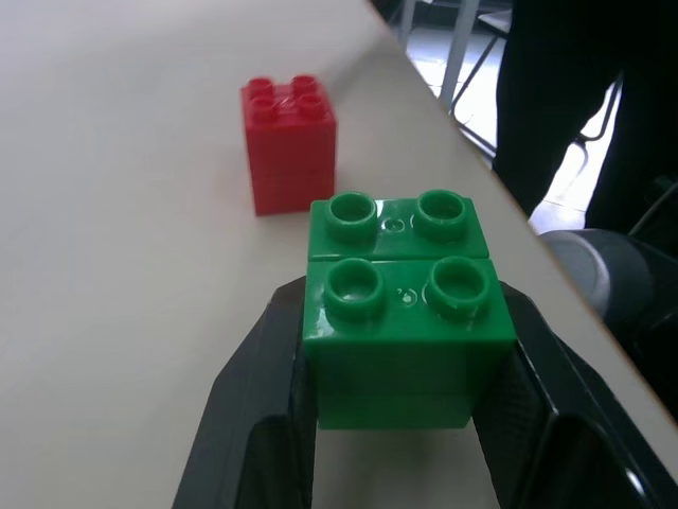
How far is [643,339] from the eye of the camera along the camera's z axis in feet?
0.867

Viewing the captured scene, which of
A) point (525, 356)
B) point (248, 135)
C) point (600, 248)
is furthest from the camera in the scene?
point (600, 248)

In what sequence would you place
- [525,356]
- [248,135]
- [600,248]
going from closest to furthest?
[525,356]
[248,135]
[600,248]

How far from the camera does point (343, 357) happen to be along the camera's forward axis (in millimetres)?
69

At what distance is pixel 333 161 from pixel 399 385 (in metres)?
0.096

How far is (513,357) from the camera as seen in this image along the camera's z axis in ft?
0.218

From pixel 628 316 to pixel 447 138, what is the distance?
0.180 meters

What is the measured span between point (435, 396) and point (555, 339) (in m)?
0.023

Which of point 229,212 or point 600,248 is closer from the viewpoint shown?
point 229,212

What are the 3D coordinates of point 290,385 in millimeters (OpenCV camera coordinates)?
(-7, 19, 60)

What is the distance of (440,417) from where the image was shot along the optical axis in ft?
0.269

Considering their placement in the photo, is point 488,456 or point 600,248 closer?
point 488,456

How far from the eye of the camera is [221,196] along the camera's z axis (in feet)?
0.544

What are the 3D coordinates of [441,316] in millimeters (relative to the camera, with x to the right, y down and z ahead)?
(17, 10, 68)

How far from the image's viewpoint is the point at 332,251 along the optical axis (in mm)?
80

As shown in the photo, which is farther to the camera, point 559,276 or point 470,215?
point 559,276

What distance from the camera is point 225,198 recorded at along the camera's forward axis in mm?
166

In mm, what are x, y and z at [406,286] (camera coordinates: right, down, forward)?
(12, 5, 73)

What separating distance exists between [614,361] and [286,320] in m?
0.097

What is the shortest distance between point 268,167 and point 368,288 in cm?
9.0

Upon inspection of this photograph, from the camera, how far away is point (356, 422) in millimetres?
84

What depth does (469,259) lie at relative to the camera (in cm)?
7.1
